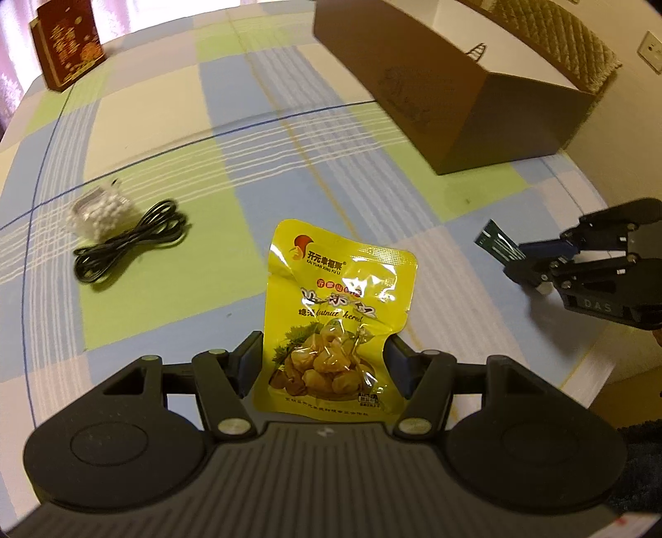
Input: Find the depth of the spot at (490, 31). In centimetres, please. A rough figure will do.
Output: 33 cm
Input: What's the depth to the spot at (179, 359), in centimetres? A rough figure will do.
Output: 17 cm
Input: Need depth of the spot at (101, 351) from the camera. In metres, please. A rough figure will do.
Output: 0.17 m
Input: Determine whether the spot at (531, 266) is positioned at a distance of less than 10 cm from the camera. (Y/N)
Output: N
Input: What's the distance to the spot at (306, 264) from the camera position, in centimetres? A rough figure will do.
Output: 16 cm
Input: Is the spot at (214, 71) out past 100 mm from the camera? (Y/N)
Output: Y
